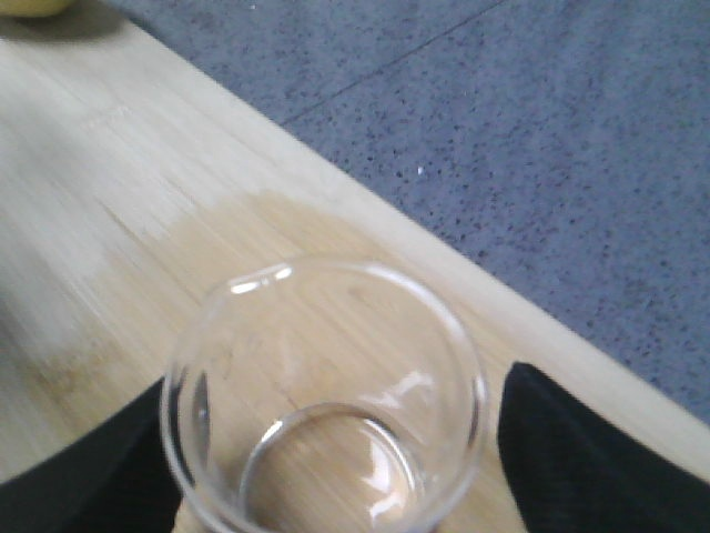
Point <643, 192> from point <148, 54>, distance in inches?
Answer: 8.8 in
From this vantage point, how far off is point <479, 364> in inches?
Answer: 5.9 in
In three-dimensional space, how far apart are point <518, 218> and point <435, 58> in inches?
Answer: 4.6 in
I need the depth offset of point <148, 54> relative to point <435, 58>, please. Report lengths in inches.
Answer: -1.6 in
